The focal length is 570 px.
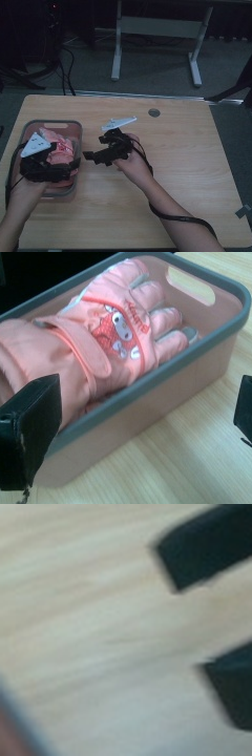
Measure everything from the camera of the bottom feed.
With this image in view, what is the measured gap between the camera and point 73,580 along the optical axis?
0.407 meters

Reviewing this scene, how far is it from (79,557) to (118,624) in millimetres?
76

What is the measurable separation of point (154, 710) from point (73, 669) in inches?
2.20

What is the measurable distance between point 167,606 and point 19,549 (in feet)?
0.393

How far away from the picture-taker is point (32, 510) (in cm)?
46.5

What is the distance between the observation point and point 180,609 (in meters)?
0.399

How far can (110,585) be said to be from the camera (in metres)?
0.408

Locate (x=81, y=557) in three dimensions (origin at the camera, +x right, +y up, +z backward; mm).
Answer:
(-34, 54, -427)

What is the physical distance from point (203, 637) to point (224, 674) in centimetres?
24.5

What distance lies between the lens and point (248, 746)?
32.1 centimetres

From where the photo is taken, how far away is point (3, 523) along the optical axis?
447 millimetres

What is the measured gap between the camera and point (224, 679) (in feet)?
0.456

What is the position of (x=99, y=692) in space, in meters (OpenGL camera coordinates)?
(-0.016, -0.037, -0.334)

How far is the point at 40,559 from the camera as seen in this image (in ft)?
1.374

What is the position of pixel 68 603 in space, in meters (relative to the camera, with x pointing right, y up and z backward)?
(-0.040, 0.017, -0.388)

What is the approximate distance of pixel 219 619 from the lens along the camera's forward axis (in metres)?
0.398
